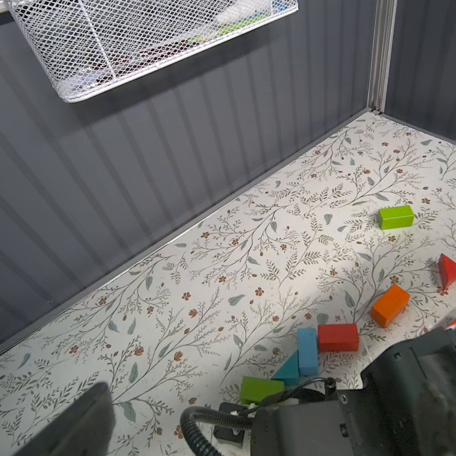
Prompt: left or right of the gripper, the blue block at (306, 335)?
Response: right

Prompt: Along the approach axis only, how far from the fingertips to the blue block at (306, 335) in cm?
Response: 28.6

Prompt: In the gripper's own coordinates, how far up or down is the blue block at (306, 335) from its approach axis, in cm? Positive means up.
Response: -27.1

